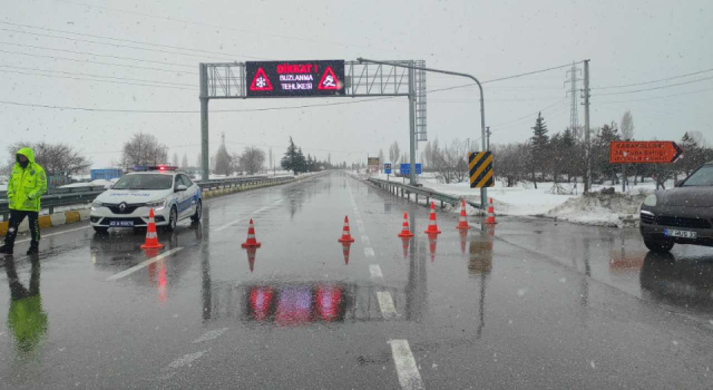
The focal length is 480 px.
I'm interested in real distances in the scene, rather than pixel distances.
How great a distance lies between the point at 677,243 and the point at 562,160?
2505 cm

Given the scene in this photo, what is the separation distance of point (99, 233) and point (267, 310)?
8602 millimetres

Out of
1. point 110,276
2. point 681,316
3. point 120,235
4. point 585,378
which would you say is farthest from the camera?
point 120,235

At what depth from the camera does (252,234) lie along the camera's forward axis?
31.6 ft

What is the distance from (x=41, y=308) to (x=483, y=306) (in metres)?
4.86

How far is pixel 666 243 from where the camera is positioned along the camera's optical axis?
870cm

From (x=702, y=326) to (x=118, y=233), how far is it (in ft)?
38.6

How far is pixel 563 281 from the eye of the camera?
6.57 metres

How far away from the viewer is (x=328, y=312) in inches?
198

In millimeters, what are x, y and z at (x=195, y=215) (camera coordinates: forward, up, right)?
(14109, -601, -4769)

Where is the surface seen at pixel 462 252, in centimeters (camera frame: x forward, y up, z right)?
(909, -109, 201)

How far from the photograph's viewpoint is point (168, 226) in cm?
1194

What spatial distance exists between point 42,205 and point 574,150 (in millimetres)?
28887

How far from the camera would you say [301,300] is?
18.2ft

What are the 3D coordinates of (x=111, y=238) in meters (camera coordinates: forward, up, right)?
(11.08, -1.00, -5.68)

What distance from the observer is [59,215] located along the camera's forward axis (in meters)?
14.5

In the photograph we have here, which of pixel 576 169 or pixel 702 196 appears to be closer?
pixel 702 196

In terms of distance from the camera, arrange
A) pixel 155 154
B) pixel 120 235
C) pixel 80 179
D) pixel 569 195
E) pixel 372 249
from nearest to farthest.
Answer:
pixel 372 249
pixel 120 235
pixel 569 195
pixel 80 179
pixel 155 154

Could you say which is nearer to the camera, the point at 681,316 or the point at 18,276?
the point at 681,316

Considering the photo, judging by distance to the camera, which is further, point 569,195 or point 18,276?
point 569,195

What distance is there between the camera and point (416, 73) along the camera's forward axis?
3466cm

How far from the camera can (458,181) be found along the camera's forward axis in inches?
2045

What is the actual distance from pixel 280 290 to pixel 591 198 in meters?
12.9
